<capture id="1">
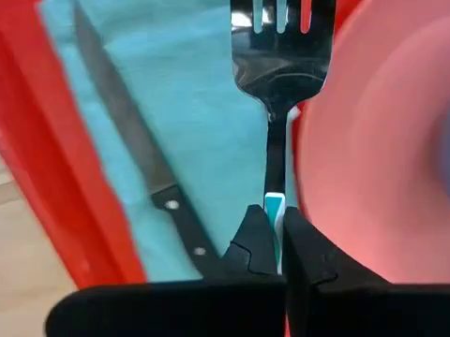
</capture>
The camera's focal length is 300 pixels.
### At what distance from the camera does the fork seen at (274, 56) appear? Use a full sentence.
The distance from the camera to the fork seen at (274, 56) is 10.0 centimetres.

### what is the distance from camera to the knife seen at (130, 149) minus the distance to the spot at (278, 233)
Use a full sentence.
Depth-wise, the knife seen at (130, 149) exceeds the spot at (278, 233) by 12.4 centimetres.

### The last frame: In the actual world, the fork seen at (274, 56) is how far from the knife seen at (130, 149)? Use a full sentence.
The distance separating the fork seen at (274, 56) and the knife seen at (130, 149) is roughly 13.8 centimetres.

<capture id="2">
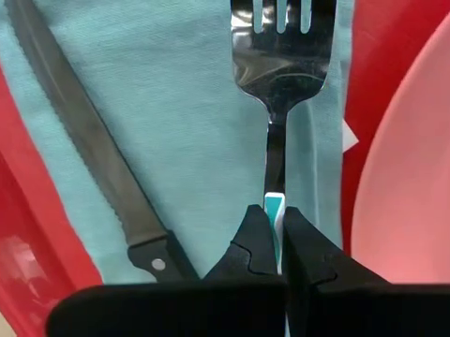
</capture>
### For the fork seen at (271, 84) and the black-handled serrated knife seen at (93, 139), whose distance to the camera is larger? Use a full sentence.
When the fork seen at (271, 84) and the black-handled serrated knife seen at (93, 139) are compared by camera distance, the farther is the black-handled serrated knife.

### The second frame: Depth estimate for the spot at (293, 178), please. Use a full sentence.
From the lens, the spot at (293, 178) is about 13.2 centimetres away.

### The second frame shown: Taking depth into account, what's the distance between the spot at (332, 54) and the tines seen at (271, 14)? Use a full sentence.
As the crow flies, the spot at (332, 54) to the tines seen at (271, 14) is 3.2 centimetres.

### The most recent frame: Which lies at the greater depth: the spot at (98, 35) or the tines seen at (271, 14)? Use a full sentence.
Measured from the camera, the farther of the spot at (98, 35) and the tines seen at (271, 14) is the spot at (98, 35).

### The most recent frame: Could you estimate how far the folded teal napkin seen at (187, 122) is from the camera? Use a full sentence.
The camera is separated from the folded teal napkin seen at (187, 122) by 13.3 centimetres.

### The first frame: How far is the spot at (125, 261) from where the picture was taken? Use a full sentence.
The distance between the lens and the spot at (125, 261) is 23.6 centimetres.

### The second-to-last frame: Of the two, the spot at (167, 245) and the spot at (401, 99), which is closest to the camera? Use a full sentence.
Comparing the spot at (167, 245) with the spot at (401, 99), the nearer to the camera is the spot at (401, 99).

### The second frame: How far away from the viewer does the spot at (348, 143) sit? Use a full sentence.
The spot at (348, 143) is at a depth of 12.5 centimetres.

